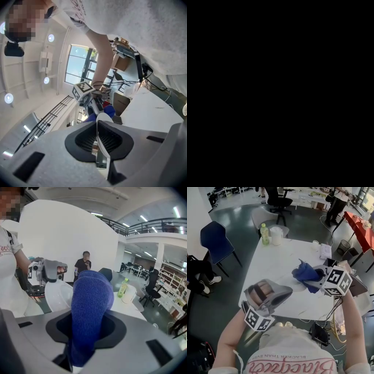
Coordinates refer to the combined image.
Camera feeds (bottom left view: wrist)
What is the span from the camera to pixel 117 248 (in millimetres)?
1882

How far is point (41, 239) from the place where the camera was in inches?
38.68

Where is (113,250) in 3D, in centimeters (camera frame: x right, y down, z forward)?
(74.6, -108.4, 188.7)

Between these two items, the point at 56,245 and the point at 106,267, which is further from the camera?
the point at 106,267

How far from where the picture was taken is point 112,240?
172.0 cm

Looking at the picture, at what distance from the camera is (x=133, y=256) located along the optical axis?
6.034 meters

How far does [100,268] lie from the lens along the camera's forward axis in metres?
2.048

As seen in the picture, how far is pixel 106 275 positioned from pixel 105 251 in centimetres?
95.1

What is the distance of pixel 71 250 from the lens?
147.8 centimetres

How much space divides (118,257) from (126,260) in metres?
1.921

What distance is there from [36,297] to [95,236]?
2.166 m

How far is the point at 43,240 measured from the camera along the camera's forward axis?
1043 millimetres

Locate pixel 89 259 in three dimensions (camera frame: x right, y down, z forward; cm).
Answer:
(-11.8, -71.4, 176.7)

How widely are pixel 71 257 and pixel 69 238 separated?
59.1 centimetres

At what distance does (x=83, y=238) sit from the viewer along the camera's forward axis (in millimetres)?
1442

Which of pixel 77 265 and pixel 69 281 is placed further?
pixel 69 281

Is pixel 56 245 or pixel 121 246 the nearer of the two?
pixel 56 245
